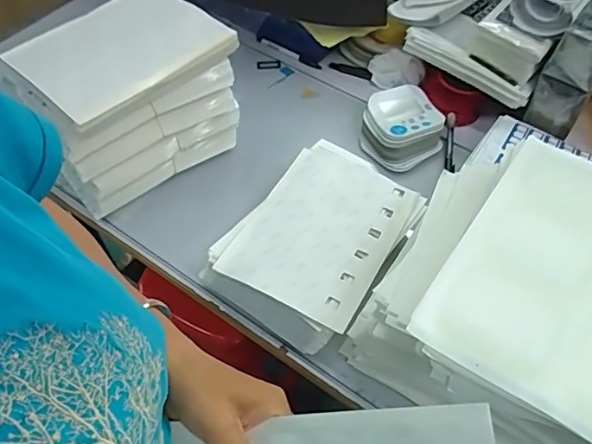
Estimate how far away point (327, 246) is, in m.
0.586
